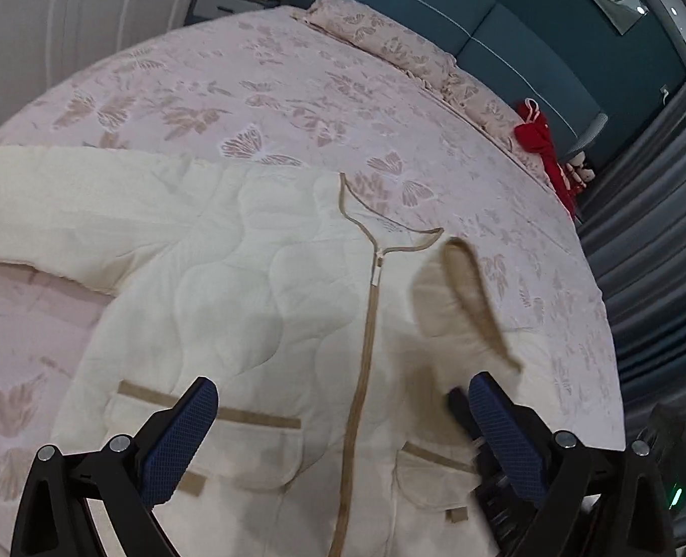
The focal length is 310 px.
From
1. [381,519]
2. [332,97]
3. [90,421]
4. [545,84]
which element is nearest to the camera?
[90,421]

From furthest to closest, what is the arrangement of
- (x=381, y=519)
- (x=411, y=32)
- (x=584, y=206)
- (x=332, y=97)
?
(x=584, y=206) > (x=411, y=32) > (x=332, y=97) > (x=381, y=519)

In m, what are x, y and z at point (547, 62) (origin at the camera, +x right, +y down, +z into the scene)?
(1.139, -1.216, 1.117)

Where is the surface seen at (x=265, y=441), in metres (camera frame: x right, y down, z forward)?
(-0.063, 0.133, 0.223)

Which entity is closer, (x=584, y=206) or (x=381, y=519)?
(x=381, y=519)

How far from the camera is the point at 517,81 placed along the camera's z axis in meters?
1.227

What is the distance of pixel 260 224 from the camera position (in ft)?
1.070

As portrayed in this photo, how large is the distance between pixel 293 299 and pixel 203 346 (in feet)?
0.340

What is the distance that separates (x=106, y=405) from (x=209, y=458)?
0.092 metres

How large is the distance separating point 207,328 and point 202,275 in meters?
0.051

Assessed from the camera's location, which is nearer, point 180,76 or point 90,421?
point 90,421

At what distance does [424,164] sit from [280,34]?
65.9 centimetres

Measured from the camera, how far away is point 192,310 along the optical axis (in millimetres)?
248

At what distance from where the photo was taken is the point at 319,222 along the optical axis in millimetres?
371

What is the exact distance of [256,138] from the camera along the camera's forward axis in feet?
1.437

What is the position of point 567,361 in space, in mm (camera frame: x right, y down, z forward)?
(534, 194, 573)

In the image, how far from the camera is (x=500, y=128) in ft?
3.794

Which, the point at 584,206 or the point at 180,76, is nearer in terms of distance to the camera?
the point at 180,76

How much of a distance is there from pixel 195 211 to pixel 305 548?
0.336 meters

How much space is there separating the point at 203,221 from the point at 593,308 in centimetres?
120.7

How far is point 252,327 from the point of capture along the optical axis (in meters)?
0.271

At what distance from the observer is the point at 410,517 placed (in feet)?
0.759

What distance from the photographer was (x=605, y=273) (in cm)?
137.5
